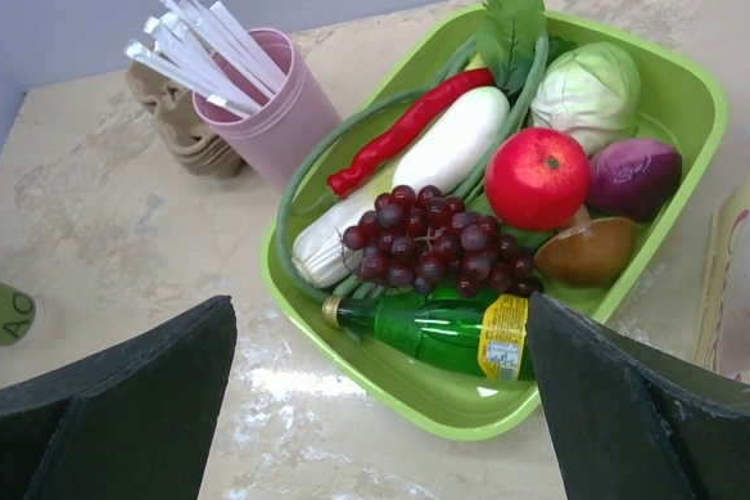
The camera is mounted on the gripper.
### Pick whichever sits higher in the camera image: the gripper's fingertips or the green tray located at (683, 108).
the green tray located at (683, 108)

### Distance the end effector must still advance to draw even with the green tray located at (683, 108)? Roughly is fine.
about 265 mm

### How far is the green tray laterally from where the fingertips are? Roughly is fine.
right: 246 mm

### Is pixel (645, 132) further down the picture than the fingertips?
no

